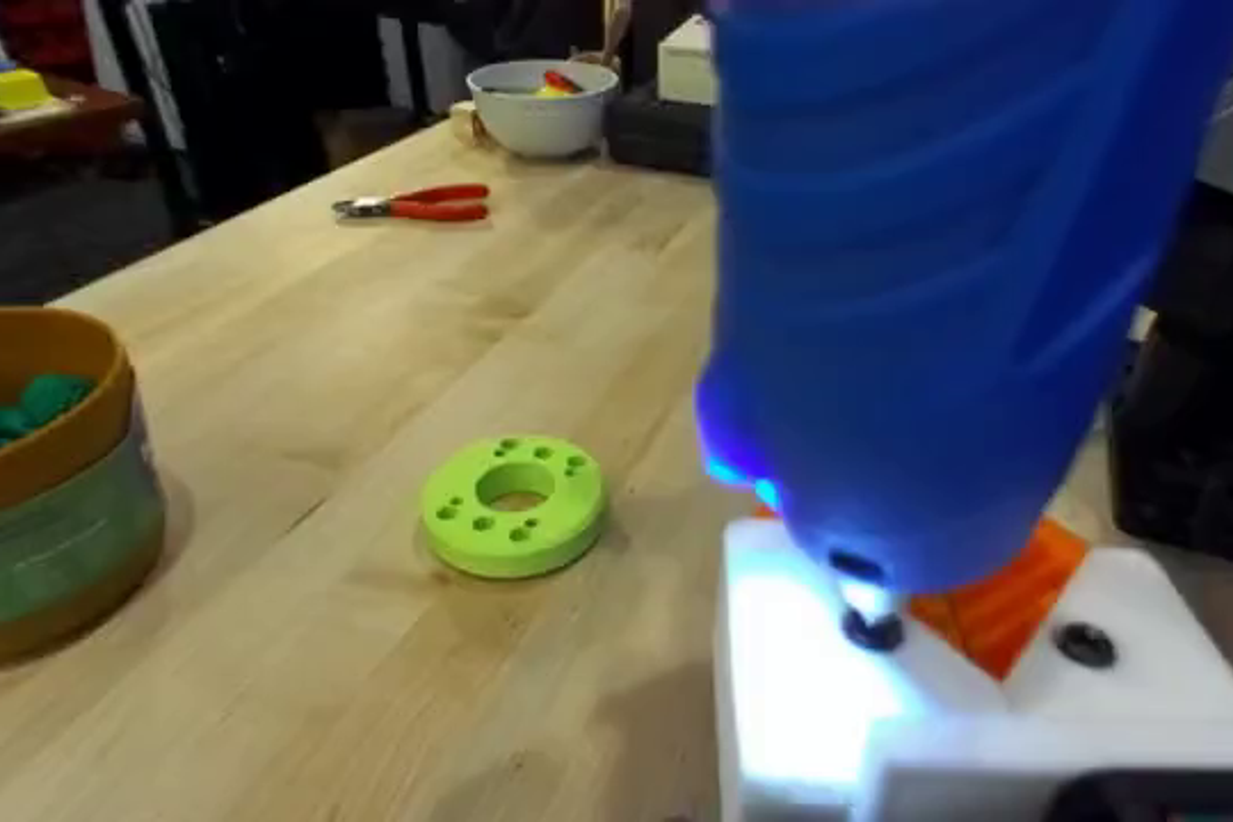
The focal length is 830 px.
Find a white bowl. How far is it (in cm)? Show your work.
Position in the image: (544, 101)
Edges: (476, 109), (603, 109)
Size in the image = 603 - 476 = 127 px
Real size ~ 12.3 cm
Depth = focal length * real size / size in the image = 830 * 12.3 / 127 = 80.4 cm
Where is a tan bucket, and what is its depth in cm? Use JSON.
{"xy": [42, 501], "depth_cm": 30.8}
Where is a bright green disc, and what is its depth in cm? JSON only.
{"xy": [514, 501], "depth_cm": 41.9}
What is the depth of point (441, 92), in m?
2.71
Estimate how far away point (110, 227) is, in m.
2.91
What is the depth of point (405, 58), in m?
2.52
